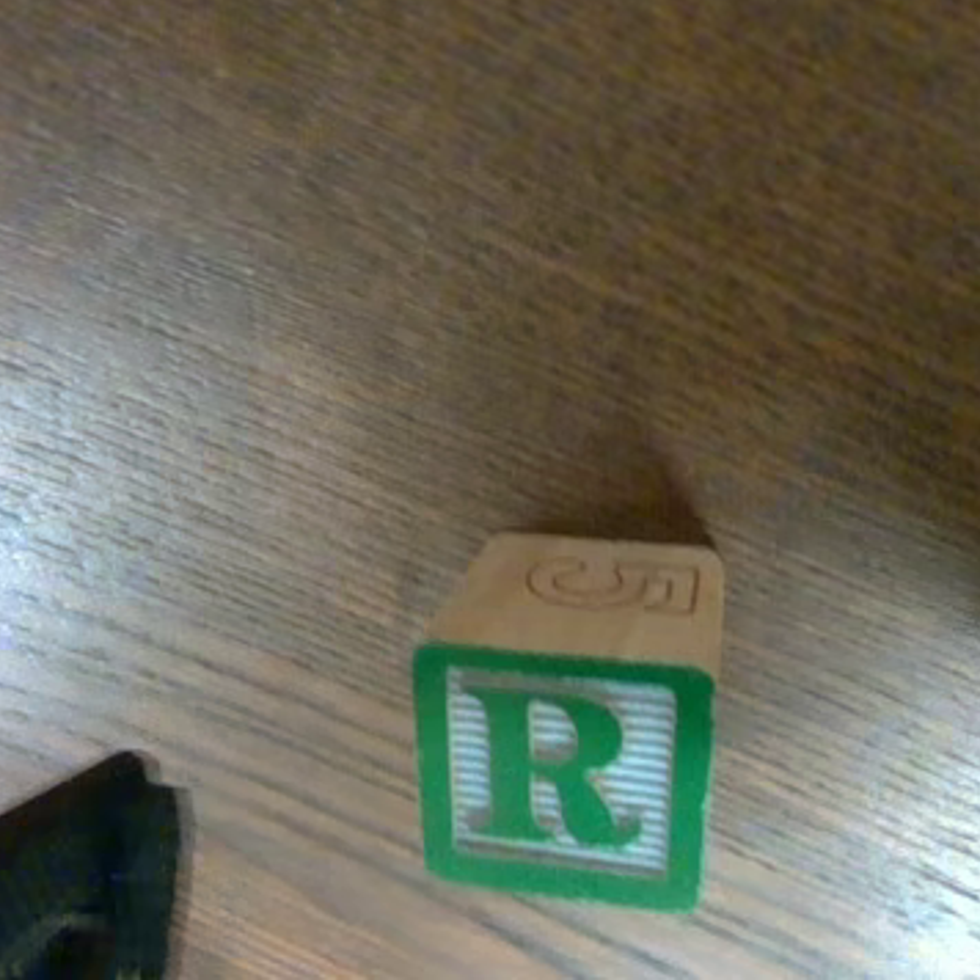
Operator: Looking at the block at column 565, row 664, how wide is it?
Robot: 2.9 cm
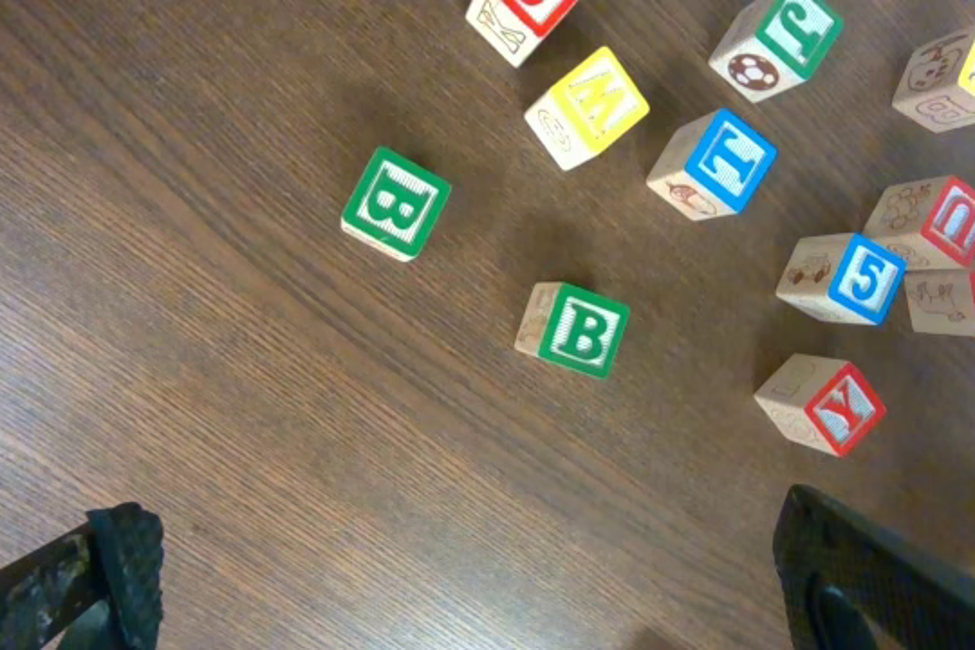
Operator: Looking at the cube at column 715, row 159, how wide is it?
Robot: 3.9 cm
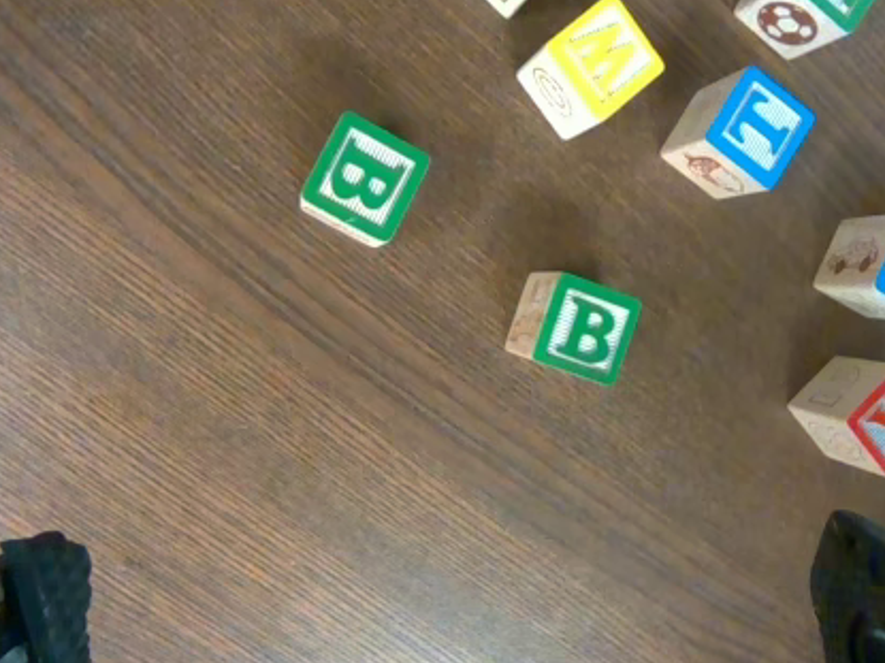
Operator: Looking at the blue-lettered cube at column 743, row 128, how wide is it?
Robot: 3.9 cm
